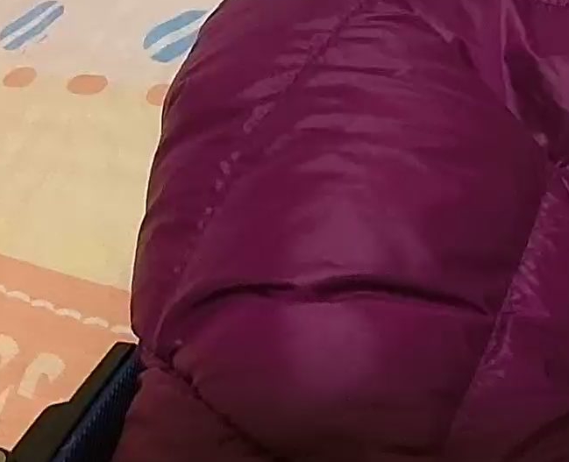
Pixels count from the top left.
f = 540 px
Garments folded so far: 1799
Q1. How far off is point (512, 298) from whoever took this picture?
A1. around 86 mm

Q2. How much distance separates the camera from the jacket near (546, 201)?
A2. around 100 mm

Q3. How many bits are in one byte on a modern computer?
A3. Eight bits

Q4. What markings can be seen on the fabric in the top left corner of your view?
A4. It has blue ovals with white diagonal stripes, above a row of orange-brown dots.

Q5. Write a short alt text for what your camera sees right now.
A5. A shiny purple quilted, padded item lies on a colourful patterned surface, with part of a dark gripper at the lower left.

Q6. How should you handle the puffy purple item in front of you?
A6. Grip a fold of it gently and lift slowly, so the thin, shiny fabric doesn't snag or tear.

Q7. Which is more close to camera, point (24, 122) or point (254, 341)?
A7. point (254, 341)

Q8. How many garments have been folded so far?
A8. 1799 garments

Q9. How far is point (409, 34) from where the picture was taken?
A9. around 111 mm

